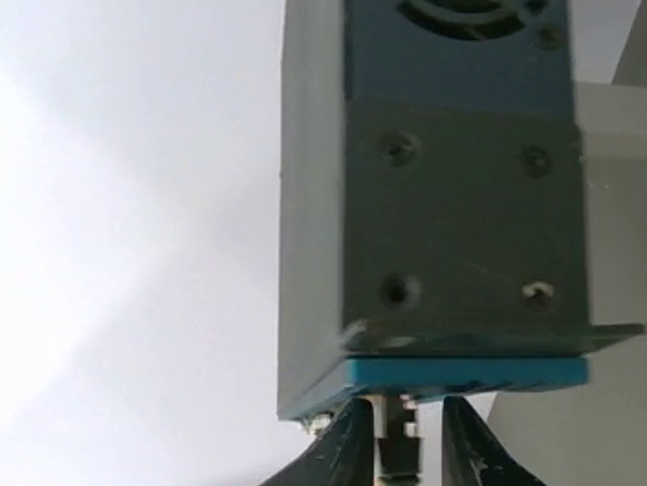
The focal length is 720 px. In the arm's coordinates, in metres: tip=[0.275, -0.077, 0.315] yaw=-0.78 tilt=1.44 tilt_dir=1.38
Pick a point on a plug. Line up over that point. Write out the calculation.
Plug: at (398, 477)
Going straight down, the gripper lands at: (407, 406)
Gap right in the picture ≈ 0.000 m
Gap up in the picture ≈ -0.014 m
Picture right, in the arm's axes = (cos(yaw), sin(yaw)) = (cos(-0.78), sin(-0.78)) = (0.711, -0.703)
Picture up, in the arm's axes = (-sin(yaw), cos(yaw)) = (0.703, 0.711)
Move = gap right × picture right + gap up × picture up = 0.000 × (0.711, -0.703) + (-0.014) × (0.703, 0.711) = (-0.010, -0.010) m
New position = tip + move = (0.275, -0.077) + (-0.010, -0.010) = (0.265, -0.087) m
Length of the move = √((-0.010)² + (-0.010)²) = 0.014 m
Already lined up (within 0.02 m)? 0.014 < 0.02, so yes
